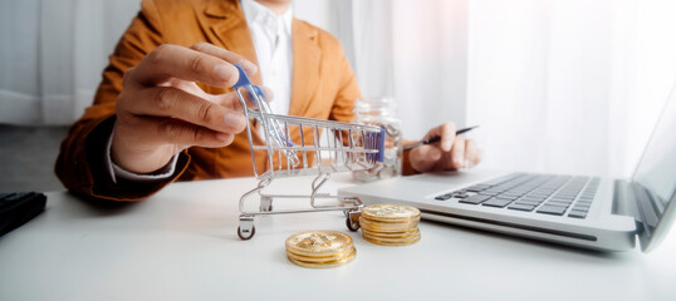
Depth reading at the glass jar? In cm, please. Answer in a sentence.
Its depth is about 48.7 centimetres.
Measure longest side of the glass jar. In cm, please. Tell me briefly.
Looks like 11.2 centimetres.
How long is it, the gold coin at (x=324, y=264)? In cm, please. Tell me briefly.
Estimated 3.8 centimetres.
Can you tell whether the glass jar is broader than 9.4 centimetres?
no
From where this photo was taken, how far away is the gold coin at (x=324, y=264)? In cm, please. Tell me briefly.
20.8 centimetres from the camera.
